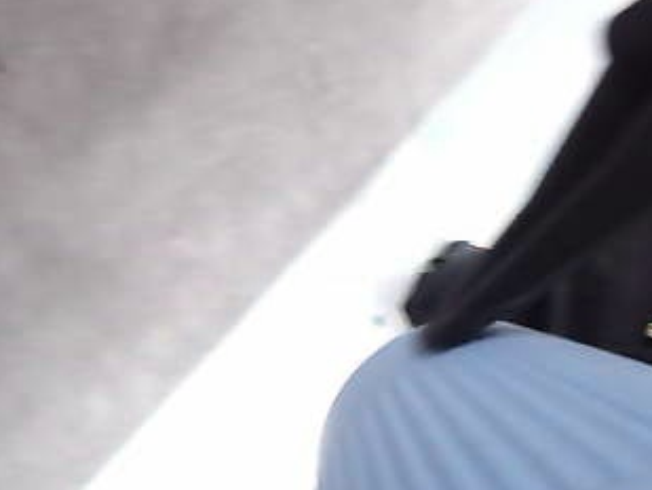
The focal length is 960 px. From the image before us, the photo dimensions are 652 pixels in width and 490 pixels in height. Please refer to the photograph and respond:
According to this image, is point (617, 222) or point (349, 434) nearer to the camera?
point (349, 434)

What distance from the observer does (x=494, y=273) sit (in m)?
0.174

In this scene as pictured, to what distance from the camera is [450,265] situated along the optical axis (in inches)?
17.72

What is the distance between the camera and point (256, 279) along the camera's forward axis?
14.93 inches

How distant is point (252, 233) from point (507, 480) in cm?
29.4

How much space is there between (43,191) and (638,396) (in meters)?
0.246

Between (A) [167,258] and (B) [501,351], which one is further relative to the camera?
(A) [167,258]

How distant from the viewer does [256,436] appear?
1.226 ft

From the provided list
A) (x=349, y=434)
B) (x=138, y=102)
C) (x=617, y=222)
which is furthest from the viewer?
(x=138, y=102)

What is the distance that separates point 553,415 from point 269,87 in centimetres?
30.0

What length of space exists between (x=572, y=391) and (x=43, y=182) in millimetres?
236

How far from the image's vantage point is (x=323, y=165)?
0.412 metres

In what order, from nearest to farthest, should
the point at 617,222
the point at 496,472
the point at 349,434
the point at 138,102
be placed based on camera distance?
the point at 496,472 → the point at 349,434 → the point at 617,222 → the point at 138,102

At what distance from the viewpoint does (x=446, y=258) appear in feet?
1.498

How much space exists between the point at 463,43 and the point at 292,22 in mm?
122

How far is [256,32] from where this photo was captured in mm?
388

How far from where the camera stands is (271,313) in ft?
1.260

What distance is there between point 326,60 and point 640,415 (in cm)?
33.4

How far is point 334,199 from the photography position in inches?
16.35

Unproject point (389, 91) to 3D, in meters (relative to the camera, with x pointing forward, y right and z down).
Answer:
(0.446, 0.029, -0.069)

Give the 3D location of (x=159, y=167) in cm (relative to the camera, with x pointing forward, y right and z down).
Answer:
(34.8, -6.0, -2.7)

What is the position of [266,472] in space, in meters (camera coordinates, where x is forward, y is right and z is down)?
(0.376, -0.024, 0.091)

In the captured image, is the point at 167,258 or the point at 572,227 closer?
the point at 572,227
